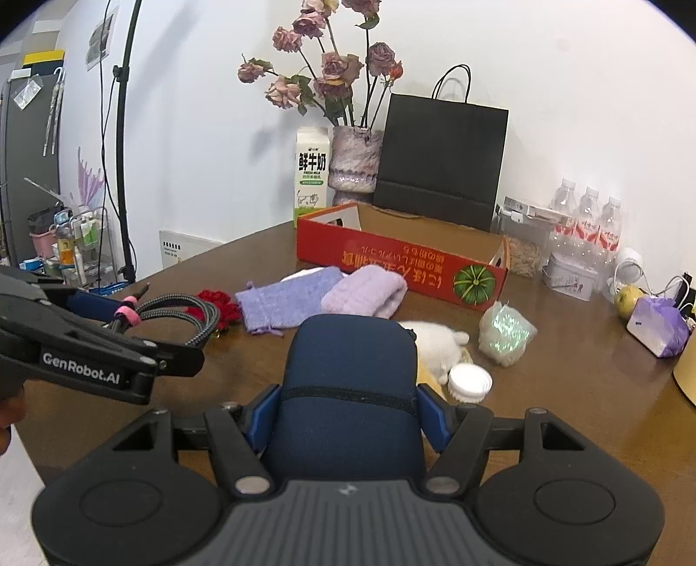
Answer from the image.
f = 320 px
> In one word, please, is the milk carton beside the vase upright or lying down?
Upright
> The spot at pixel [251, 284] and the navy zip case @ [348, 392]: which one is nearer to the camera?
the navy zip case @ [348, 392]
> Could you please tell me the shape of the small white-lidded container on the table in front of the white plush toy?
Round, like a short cylinder
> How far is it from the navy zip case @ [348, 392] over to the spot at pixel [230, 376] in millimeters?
179 mm
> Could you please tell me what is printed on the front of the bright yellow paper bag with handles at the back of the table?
The bag is black, with no visible print.
